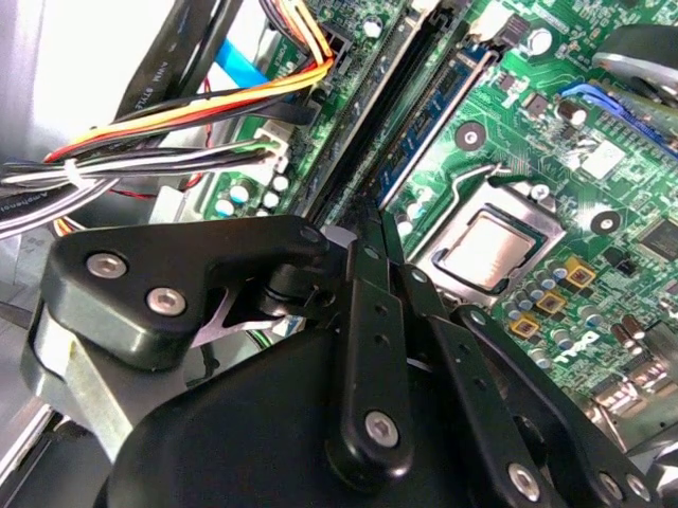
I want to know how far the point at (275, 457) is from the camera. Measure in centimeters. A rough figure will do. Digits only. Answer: 6
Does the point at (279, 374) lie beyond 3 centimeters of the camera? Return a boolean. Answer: True
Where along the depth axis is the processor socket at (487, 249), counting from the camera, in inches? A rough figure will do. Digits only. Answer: 7
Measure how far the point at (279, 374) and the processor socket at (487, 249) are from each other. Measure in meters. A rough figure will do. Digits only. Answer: 0.14
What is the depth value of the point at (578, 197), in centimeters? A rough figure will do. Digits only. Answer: 18
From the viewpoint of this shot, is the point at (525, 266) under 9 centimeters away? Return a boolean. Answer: False
